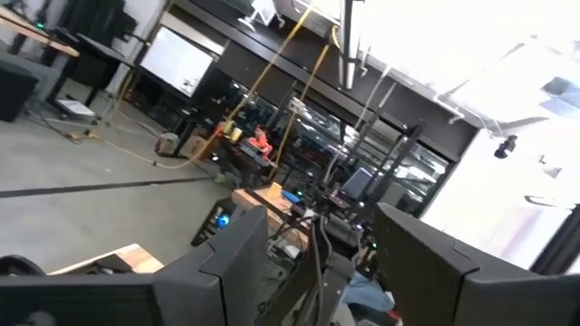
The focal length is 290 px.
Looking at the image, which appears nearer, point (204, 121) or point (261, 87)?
point (204, 121)

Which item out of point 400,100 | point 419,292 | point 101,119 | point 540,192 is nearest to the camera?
point 419,292

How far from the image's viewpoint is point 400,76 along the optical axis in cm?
470.7

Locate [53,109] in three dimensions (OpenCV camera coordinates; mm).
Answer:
(-2745, -651, 3333)

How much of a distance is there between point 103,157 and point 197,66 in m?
2.40

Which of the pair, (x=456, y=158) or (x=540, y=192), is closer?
(x=540, y=192)

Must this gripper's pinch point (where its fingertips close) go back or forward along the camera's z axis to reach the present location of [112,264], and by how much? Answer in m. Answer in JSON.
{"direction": "forward", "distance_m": 0.558}

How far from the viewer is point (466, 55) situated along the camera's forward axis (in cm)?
334.2

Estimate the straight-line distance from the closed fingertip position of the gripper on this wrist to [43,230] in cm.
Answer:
229.7

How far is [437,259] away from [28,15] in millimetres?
4309

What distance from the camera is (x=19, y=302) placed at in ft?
0.12

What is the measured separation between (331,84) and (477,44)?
2167mm

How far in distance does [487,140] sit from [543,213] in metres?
1.30

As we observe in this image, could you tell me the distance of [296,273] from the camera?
53.4cm

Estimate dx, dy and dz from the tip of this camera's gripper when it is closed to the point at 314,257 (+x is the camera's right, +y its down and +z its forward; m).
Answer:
(0.026, 0.137, 0.390)

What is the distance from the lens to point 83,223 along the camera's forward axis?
2040 millimetres

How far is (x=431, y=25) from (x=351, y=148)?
2.08 metres

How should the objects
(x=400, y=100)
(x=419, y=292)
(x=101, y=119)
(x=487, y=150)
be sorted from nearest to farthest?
1. (x=419, y=292)
2. (x=101, y=119)
3. (x=487, y=150)
4. (x=400, y=100)

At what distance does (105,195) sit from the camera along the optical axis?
251.1cm

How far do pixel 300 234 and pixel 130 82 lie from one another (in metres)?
4.69

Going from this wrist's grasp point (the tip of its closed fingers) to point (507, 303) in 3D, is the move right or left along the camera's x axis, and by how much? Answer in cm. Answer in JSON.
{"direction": "right", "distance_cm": 2.5}

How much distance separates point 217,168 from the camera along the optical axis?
191.72 inches

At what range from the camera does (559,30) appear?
237.1 cm

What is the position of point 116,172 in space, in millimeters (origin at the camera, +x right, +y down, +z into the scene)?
(-1818, 69, 3002)

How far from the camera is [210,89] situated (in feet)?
16.09

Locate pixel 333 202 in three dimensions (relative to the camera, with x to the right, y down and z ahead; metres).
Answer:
(0.442, 0.395, 3.174)

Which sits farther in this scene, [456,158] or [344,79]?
[456,158]
